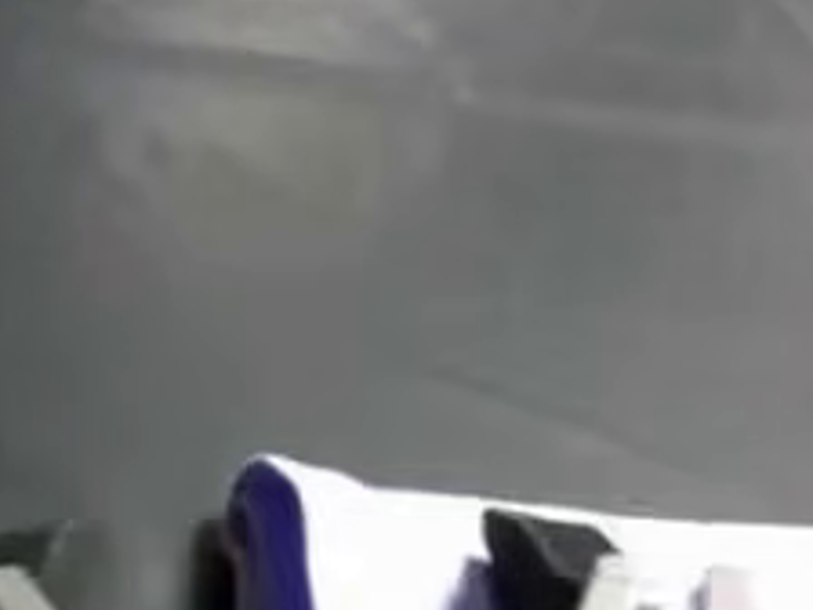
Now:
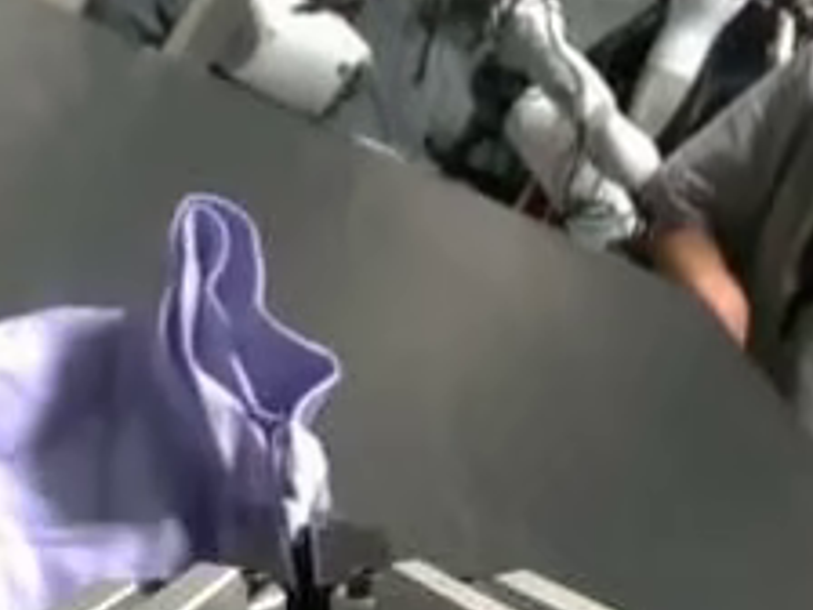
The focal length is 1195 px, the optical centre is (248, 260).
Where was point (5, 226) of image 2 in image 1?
out of view
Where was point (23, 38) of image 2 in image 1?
out of view
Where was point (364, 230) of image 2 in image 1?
out of view
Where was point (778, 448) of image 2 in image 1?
out of view
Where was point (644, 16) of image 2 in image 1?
out of view
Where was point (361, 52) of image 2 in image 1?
out of view
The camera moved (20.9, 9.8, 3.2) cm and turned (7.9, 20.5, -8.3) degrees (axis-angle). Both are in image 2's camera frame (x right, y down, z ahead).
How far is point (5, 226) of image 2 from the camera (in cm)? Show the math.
Same point in image 1: out of view, so can't triangulate
Depth ≈ 43.7 cm
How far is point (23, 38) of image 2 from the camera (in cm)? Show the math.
Same point in image 1: out of view, so can't triangulate
Depth ≈ 56.9 cm
